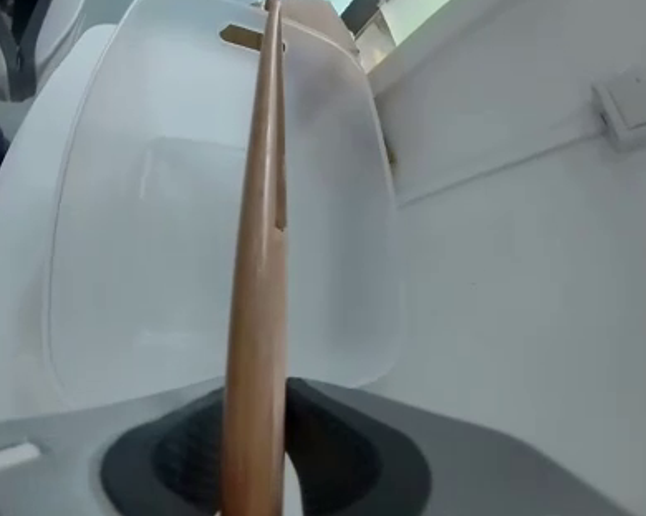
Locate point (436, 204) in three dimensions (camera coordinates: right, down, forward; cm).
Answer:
(21.4, -9.9, 45.8)

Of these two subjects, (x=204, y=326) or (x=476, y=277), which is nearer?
(x=204, y=326)

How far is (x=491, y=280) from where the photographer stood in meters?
0.374

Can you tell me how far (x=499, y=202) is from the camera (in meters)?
0.369

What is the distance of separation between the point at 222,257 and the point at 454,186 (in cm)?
42.2

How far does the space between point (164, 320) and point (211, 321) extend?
0.231 ft

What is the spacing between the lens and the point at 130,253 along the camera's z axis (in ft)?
0.963

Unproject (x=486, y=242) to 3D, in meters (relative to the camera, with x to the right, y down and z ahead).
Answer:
(0.266, -0.024, 0.385)

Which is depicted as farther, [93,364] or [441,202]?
[441,202]

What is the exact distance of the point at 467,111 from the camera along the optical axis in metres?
0.404

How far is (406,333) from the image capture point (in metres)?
0.483

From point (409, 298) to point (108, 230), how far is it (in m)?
0.536

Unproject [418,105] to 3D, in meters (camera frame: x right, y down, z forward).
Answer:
(0.215, -0.324, 0.487)

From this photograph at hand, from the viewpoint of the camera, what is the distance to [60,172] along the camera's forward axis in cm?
24.0

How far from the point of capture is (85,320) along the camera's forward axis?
0.242 metres

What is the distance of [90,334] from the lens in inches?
9.55

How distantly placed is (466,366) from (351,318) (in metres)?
0.216

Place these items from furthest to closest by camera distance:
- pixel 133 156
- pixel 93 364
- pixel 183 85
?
pixel 183 85
pixel 133 156
pixel 93 364

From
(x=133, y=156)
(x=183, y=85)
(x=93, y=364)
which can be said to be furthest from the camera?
(x=183, y=85)

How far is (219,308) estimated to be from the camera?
14.26 inches

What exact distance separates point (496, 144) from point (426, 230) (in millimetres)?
194

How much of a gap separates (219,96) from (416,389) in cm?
69.2

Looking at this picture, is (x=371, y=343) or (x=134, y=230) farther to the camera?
(x=371, y=343)
